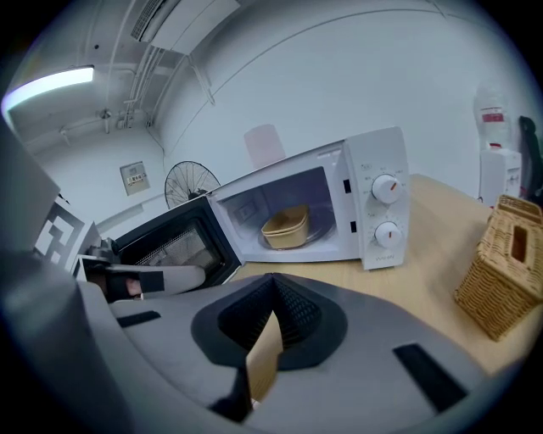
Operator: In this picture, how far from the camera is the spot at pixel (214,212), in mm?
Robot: Somewhere near 350mm.
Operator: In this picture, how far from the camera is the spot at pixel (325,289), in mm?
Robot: Somewhere near 74mm.
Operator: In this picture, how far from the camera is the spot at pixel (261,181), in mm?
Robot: Somewhere near 261mm.
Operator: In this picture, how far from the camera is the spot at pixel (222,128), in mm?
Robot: Somewhere near 1291mm.
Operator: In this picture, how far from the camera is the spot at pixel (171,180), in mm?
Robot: Somewhere near 1173mm.
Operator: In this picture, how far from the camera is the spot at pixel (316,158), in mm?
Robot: Somewhere near 202mm.
